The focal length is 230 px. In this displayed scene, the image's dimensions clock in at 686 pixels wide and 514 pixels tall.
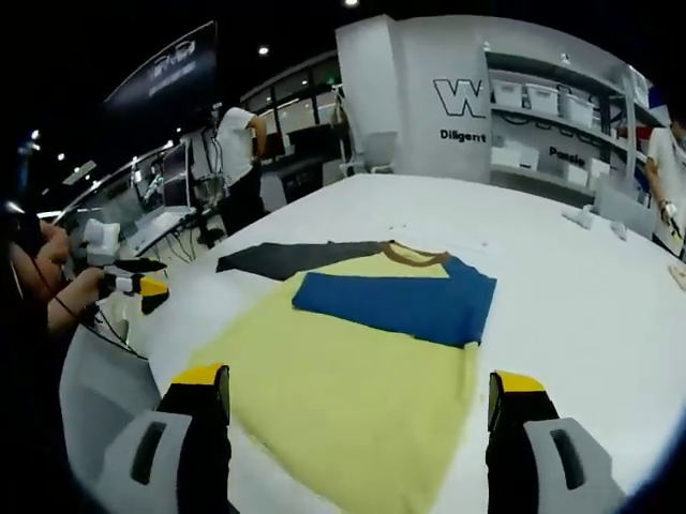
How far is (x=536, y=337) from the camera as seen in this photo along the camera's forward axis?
0.751ft

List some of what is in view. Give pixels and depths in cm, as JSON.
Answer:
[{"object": "grey sleeve", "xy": [289, 257], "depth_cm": 48.4}, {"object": "blue sleeve", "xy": [402, 305], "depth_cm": 32.1}]

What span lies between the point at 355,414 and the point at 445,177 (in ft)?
8.82

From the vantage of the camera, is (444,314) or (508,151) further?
(508,151)

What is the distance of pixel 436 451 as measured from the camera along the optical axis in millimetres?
151

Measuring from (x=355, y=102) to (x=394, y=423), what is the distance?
277.6 cm

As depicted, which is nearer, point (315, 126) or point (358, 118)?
point (358, 118)

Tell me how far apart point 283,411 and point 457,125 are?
2739mm

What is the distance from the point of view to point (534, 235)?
1.475 feet

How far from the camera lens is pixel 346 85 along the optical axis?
199.2cm

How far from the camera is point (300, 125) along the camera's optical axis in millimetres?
3378

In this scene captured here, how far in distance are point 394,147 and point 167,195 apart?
207.5 cm

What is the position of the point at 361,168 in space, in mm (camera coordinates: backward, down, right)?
(-2387, -1125, 85)

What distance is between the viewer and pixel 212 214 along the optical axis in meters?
3.42

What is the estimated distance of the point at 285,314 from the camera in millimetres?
340

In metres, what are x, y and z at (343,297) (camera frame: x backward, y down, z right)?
(-0.353, 0.046, -0.017)

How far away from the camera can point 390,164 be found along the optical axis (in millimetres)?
2143

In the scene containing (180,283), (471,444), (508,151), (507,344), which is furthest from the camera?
(508,151)
